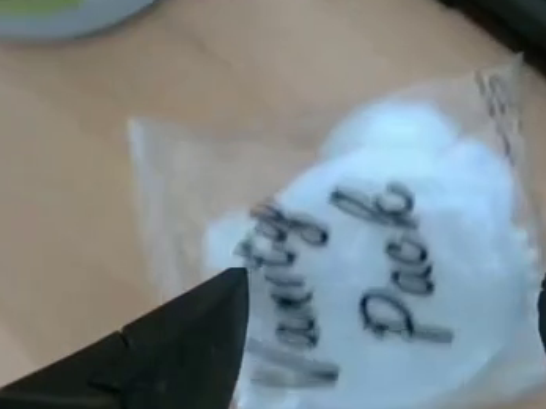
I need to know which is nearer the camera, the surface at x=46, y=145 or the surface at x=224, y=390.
Closer: the surface at x=224, y=390
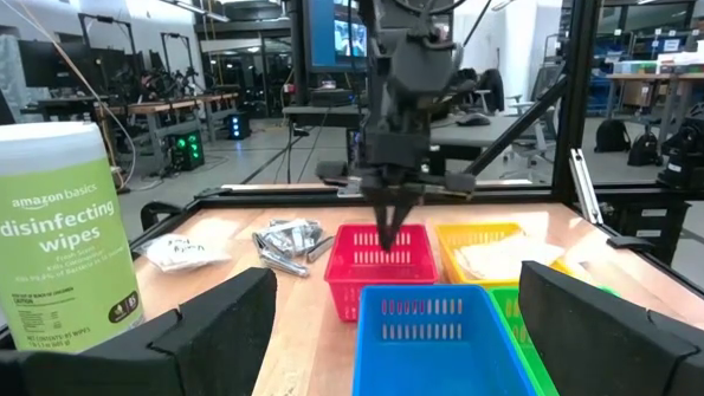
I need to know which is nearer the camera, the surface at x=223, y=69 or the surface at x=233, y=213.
Closer: the surface at x=233, y=213
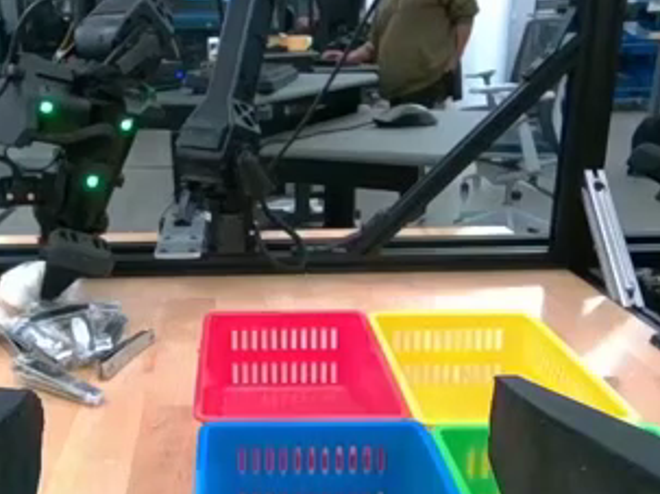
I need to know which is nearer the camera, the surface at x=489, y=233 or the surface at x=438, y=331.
Closer: the surface at x=438, y=331
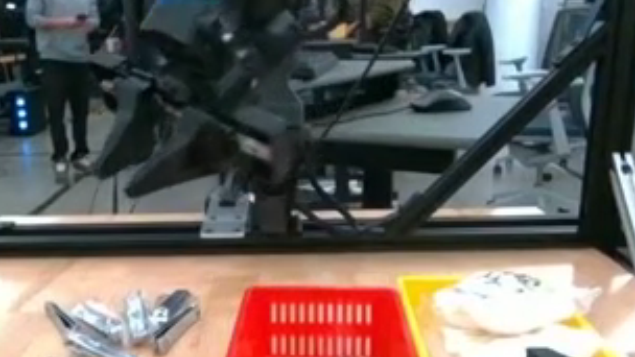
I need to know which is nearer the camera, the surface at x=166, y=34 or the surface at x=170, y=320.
Closer: the surface at x=166, y=34
